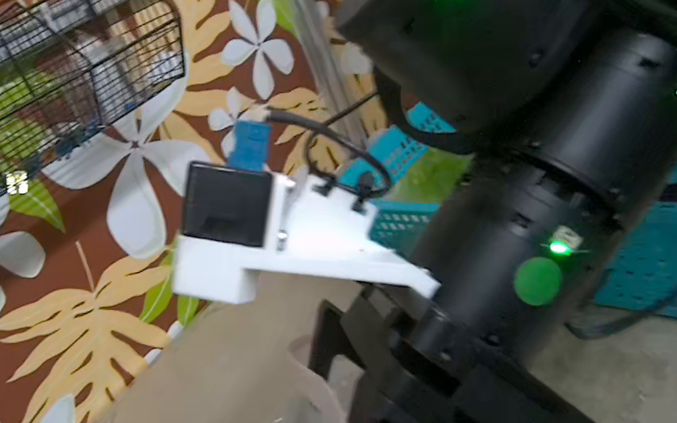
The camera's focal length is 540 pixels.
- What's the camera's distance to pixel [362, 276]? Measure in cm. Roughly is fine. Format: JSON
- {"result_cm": 19}
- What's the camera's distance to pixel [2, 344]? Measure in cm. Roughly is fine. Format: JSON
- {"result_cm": 53}
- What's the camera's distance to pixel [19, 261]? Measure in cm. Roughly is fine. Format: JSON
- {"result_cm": 55}
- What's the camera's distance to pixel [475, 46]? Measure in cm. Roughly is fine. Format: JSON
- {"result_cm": 17}
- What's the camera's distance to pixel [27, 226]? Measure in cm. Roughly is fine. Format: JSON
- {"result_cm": 56}
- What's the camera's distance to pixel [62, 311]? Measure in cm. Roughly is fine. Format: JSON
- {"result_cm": 59}
